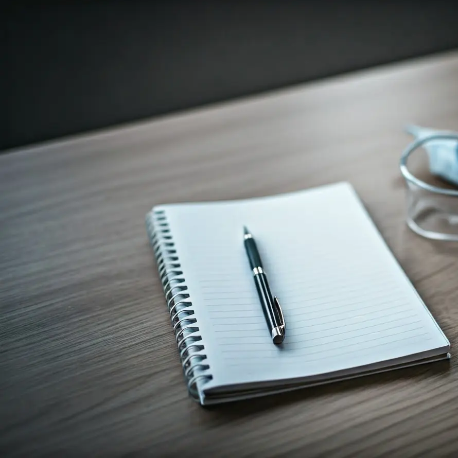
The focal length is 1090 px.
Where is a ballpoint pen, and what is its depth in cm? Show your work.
Position in the image: (265, 292)
Edges: (243, 226), (281, 342)
Span in pixels = sqrt((281 - 243)^2 + (342 - 226)^2) = 122 px
True span: about 9.4 cm
Distance = focal length * true span / span in pixels = 1090 * 9.4 / 122 = 84.0 cm
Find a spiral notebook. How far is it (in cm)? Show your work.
Position in the image: (307, 285)
Edges: (159, 272), (436, 322)
Span in pixels = sqrt((436 - 159)^2 + (322 - 272)^2) = 281 px
True span: about 22.1 cm
Distance = focal length * true span / span in pixels = 1090 * 22.1 / 281 = 85.7 cm
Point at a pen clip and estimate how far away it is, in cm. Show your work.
Position in the image: (280, 316)
Edges: (276, 297), (284, 335)
Span in pixels = sqrt((284 - 276)^2 + (335 - 297)^2) = 39 px
True span: about 2.9 cm
Distance = focal length * true span / span in pixels = 1090 * 2.9 / 39 = 81.1 cm
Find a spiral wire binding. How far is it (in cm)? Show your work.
Position in the image: (178, 304)
Edges: (154, 210), (199, 399)
Span in pixels = sqrt((199 - 154)^2 + (399 - 210)^2) = 194 px
True span: about 15.0 cm
Distance = focal length * true span / span in pixels = 1090 * 15.0 / 194 = 84.3 cm
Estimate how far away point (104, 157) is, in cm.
106.8
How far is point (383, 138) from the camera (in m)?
1.105
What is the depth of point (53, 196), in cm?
99.9
